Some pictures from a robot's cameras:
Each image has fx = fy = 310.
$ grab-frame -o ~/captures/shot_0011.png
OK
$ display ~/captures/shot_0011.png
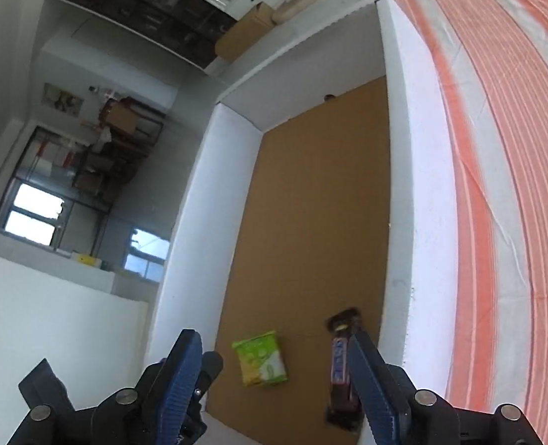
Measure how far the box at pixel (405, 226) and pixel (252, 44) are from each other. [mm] 2863 mm
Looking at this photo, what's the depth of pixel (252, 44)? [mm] 2468 mm
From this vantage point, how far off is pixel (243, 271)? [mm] 402 mm
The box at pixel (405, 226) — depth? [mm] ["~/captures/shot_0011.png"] 132 mm
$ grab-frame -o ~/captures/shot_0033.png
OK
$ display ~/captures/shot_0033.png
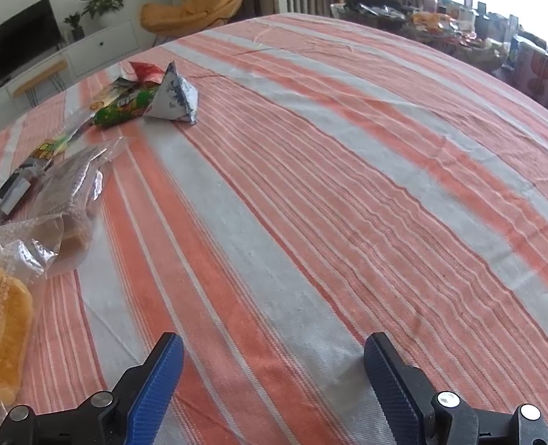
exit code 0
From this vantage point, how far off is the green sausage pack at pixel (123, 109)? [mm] 261 mm
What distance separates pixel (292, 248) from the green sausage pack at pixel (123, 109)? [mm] 227 mm
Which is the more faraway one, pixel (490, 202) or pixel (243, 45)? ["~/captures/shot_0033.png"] Pixel (243, 45)
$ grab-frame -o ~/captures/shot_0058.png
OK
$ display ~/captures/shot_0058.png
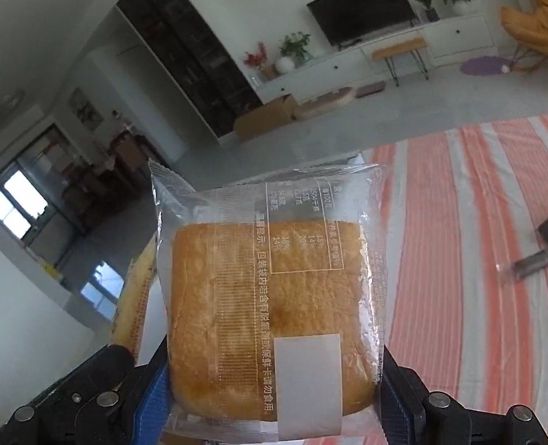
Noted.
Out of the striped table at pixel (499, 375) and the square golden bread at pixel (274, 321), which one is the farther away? The striped table
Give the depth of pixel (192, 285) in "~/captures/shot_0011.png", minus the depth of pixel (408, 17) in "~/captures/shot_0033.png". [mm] -199 mm
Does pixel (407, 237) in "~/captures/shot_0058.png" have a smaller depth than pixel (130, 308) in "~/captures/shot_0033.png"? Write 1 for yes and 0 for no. 0
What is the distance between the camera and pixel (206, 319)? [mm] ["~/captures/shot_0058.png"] 91 mm
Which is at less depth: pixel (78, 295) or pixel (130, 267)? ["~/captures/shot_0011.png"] Pixel (78, 295)
